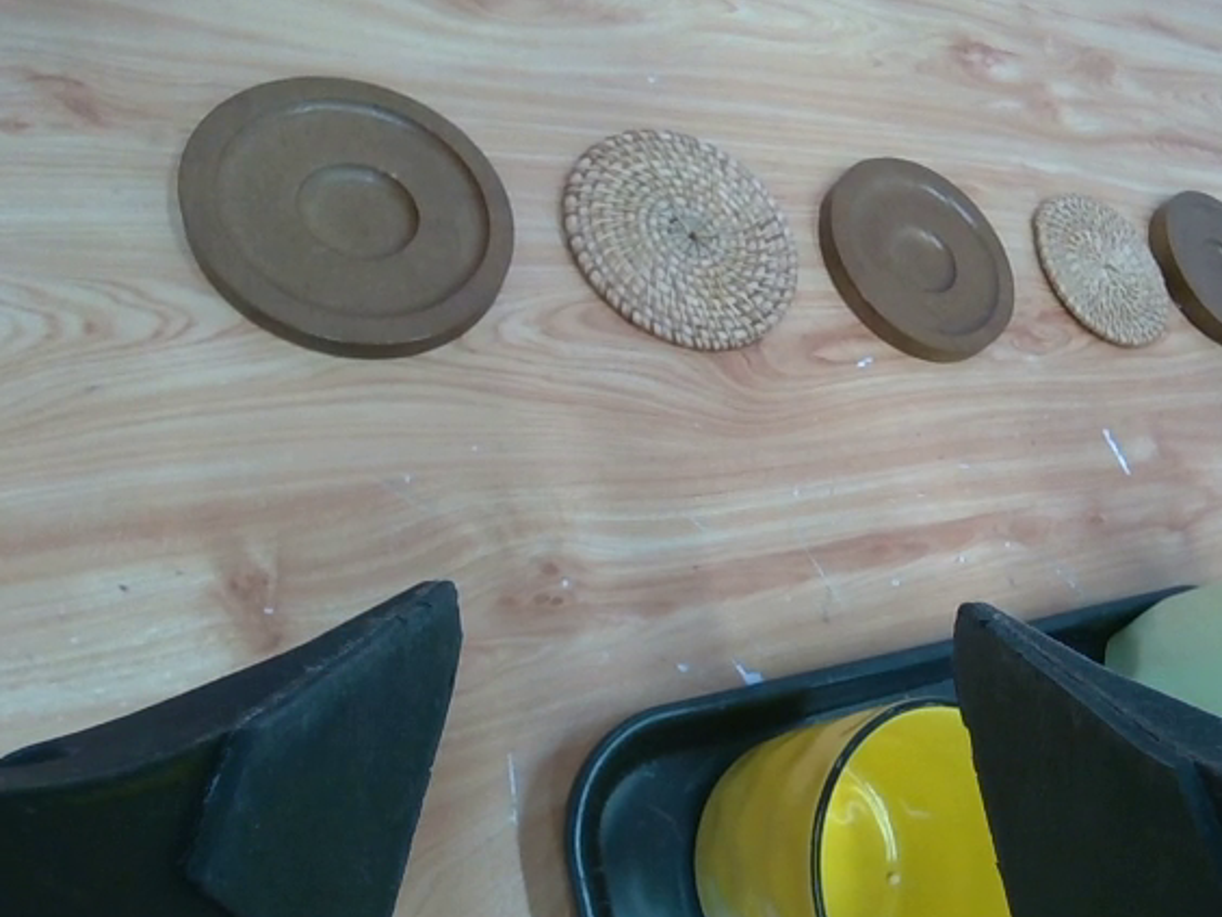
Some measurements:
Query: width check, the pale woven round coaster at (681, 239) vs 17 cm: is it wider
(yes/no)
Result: No
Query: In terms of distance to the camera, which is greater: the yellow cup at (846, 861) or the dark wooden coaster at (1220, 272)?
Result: The dark wooden coaster
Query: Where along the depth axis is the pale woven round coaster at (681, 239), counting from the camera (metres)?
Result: About 0.36 m
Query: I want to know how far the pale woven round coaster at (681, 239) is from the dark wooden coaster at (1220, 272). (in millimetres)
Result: About 373 mm
